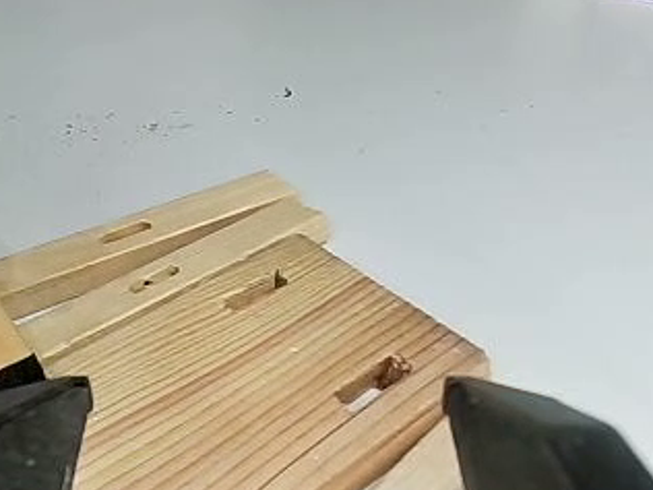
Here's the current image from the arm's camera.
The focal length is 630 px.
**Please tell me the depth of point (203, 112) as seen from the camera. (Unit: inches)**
Close to 19.9 in.

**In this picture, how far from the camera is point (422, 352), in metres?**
I'd say 0.268 m.

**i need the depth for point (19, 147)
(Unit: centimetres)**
Depth: 47.8 cm.

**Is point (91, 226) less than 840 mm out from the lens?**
Yes.

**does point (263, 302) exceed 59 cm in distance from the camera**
No.

